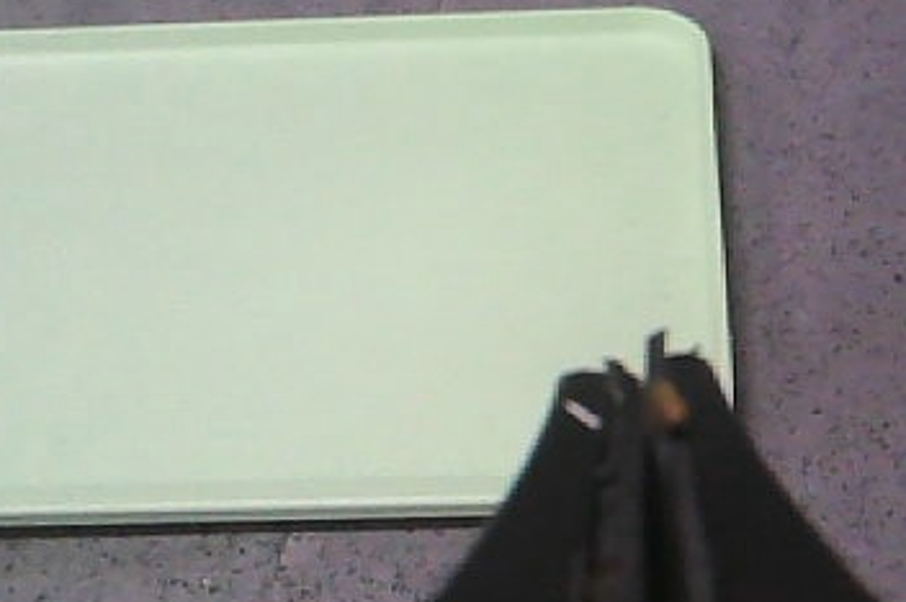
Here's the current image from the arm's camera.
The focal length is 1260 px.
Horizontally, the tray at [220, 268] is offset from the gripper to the left.
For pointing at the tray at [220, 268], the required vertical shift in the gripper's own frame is down.
